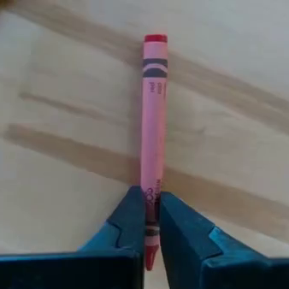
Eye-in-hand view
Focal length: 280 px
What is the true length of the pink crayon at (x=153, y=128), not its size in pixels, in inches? 3.6 inches
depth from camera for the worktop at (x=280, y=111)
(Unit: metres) 0.114 metres
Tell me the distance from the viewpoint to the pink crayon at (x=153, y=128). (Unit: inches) 4.1 inches
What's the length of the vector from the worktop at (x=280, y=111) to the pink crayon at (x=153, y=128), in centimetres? 5.5 centimetres
